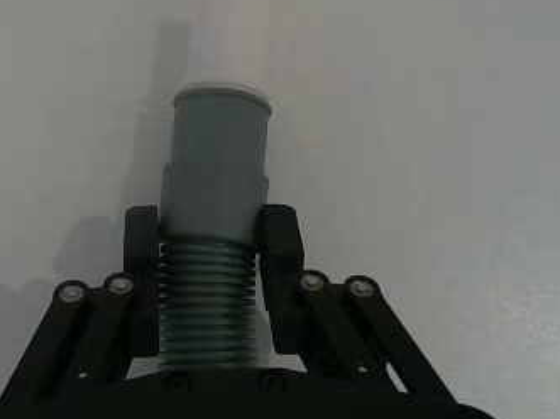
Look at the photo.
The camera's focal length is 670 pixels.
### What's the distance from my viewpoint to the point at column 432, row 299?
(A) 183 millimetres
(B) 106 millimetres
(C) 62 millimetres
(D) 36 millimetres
(A) 183 millimetres

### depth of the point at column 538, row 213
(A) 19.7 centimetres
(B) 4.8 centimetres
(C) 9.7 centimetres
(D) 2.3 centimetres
(A) 19.7 centimetres

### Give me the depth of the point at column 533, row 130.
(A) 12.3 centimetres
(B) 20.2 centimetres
(B) 20.2 centimetres

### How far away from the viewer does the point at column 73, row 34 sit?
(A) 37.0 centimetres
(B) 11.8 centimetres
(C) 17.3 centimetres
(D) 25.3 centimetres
(C) 17.3 centimetres

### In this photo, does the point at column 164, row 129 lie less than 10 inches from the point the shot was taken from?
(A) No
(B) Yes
(B) Yes

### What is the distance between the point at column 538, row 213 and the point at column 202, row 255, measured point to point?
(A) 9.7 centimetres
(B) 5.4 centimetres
(A) 9.7 centimetres

